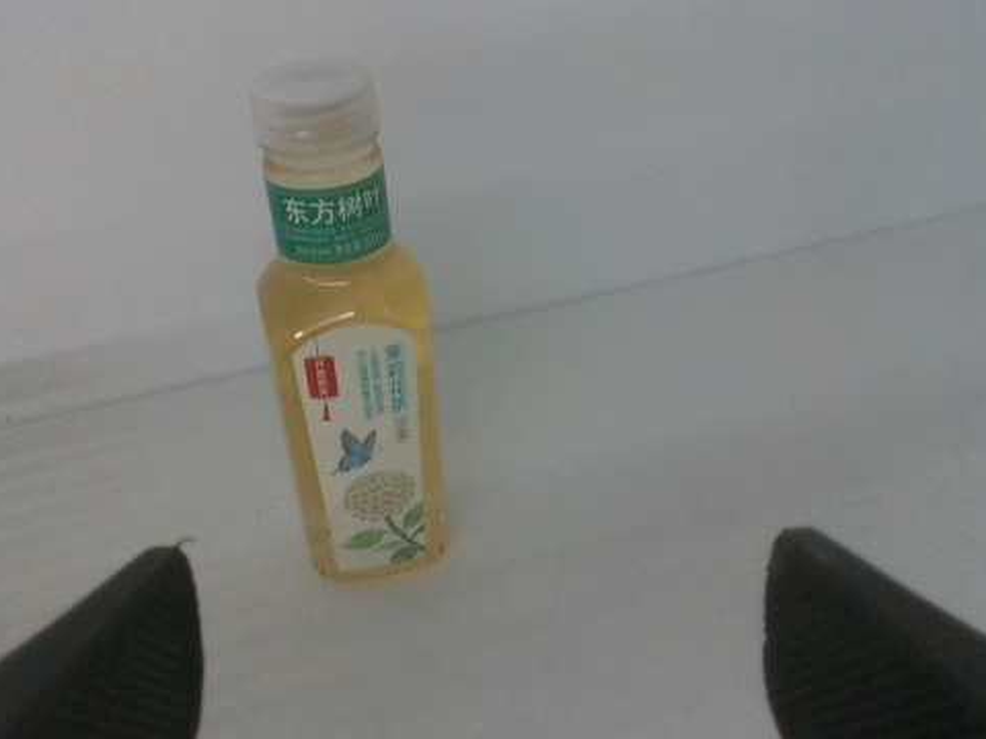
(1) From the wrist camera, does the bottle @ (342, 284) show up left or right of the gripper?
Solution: left
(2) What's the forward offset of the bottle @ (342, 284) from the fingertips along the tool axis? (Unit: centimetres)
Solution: 21.2
